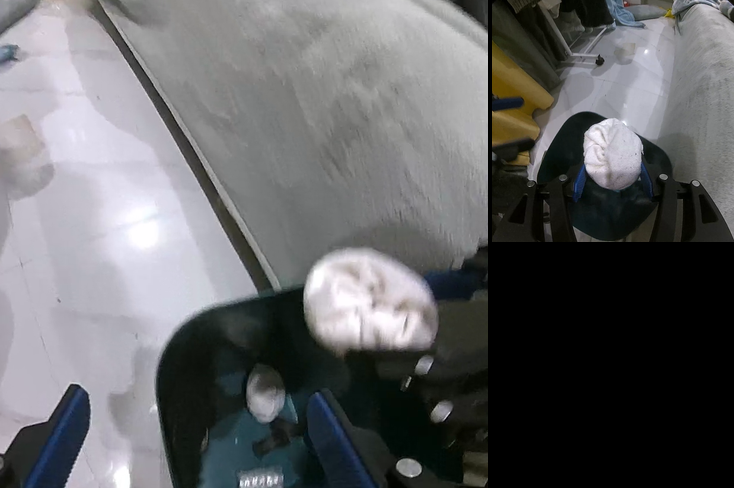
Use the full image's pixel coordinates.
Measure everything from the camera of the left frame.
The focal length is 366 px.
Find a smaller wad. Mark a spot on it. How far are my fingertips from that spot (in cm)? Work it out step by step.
Where the fingertips would meet: pixel (195, 392), depth ≈ 13.1 cm
Smaller wad: pixel (264, 392), depth ≈ 47.5 cm
Forward = object depth − fingertip depth = 47.5 − 13.1 = 34.4 cm
Right of the fingertips ≈ 9.2 cm
Down from the fingertips ≈ 9.3 cm
Total distance = √(forward² + right² + down²) = √(34.4² + 9.2² + 9.3²) = 36.8 cm
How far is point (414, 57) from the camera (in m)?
0.193
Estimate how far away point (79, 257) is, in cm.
54.3
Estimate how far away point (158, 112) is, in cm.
68.3
